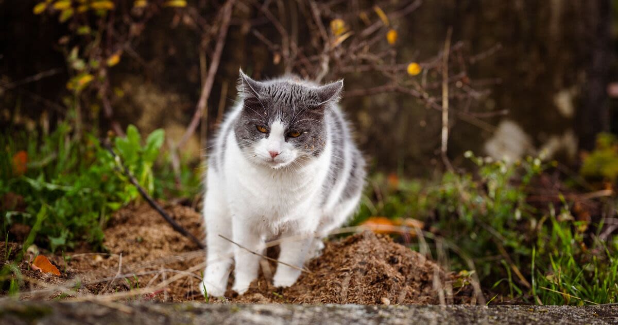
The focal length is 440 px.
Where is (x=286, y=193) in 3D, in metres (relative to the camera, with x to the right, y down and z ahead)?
(-0.10, 0.14, 1.98)

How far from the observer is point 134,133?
2531 mm

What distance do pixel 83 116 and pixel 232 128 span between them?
1824 millimetres

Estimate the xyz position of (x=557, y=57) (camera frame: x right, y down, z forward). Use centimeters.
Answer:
(228, -96, 407)

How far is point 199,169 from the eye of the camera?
3465mm

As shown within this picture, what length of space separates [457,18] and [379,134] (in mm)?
1268

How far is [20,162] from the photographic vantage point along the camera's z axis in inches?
104

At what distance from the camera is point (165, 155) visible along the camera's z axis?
3.31 metres

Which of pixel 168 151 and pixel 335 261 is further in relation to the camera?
pixel 168 151

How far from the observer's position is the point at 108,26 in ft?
10.8

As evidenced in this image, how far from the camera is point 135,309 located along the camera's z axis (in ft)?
3.45

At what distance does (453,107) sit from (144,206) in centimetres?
253

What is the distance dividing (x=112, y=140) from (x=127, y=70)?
776 millimetres

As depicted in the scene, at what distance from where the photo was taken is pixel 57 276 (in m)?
1.73

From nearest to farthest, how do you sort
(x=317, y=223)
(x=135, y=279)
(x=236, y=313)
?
(x=236, y=313)
(x=135, y=279)
(x=317, y=223)

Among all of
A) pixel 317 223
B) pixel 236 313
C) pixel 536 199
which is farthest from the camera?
pixel 536 199

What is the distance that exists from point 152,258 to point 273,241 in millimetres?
671

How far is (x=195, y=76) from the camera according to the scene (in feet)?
12.0

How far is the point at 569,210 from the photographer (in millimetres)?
2875

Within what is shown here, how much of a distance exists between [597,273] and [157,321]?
1.94 metres

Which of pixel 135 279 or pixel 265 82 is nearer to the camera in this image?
pixel 135 279

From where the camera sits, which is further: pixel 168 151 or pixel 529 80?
pixel 529 80

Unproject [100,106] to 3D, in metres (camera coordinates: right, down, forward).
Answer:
(-1.63, -0.44, 3.46)
